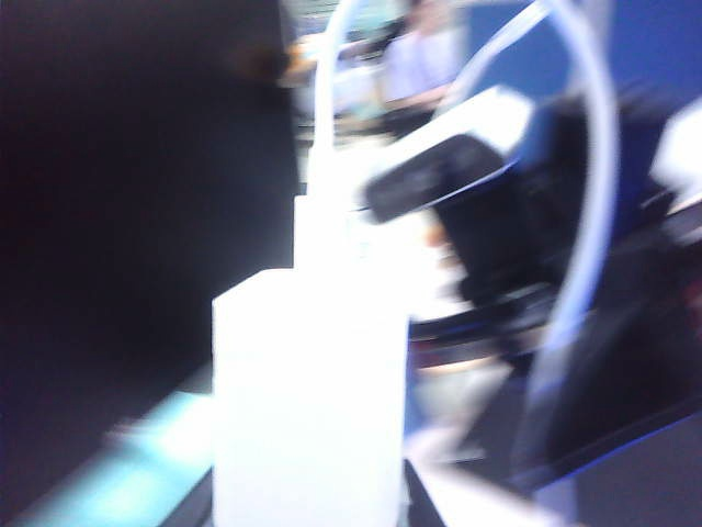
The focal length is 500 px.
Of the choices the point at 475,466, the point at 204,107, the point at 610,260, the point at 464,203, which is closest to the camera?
the point at 610,260

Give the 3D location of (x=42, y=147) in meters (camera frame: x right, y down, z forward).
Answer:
(-0.181, -0.067, 0.284)

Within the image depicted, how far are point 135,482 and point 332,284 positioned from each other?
0.430 metres

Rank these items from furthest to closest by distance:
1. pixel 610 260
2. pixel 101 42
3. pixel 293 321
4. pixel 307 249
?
1. pixel 101 42
2. pixel 610 260
3. pixel 307 249
4. pixel 293 321

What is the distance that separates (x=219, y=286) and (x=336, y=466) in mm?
376

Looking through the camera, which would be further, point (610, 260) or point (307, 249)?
point (610, 260)

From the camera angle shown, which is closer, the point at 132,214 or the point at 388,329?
the point at 388,329

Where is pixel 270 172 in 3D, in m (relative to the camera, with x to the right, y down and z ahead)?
(-0.086, -0.088, 0.473)

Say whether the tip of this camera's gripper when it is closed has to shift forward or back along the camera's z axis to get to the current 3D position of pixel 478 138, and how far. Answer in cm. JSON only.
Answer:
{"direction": "forward", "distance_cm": 9.3}

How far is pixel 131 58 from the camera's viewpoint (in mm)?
325

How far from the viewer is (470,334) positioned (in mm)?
238

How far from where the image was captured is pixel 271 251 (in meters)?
0.497

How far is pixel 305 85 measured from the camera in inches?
19.06

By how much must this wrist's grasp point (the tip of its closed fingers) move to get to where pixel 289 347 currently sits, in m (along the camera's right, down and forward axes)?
(-0.002, -0.025, -0.017)

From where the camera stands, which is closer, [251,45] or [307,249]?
[307,249]

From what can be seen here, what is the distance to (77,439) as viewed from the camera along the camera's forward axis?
1.108ft

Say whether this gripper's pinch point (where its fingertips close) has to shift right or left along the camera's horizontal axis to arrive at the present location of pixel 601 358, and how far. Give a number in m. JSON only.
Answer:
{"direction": "right", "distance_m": 0.093}

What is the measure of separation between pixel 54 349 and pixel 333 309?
0.994ft

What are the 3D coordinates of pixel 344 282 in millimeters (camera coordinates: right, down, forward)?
(-3, 4, 98)

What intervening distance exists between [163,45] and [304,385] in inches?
13.49

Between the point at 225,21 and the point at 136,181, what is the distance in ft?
0.496

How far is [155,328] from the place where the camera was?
38.1cm

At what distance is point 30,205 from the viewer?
28.4 centimetres

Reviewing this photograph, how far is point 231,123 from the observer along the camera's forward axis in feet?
1.368

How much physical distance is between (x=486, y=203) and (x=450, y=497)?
39.7cm

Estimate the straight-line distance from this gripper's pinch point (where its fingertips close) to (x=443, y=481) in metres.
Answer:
0.485

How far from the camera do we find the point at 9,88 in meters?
0.263
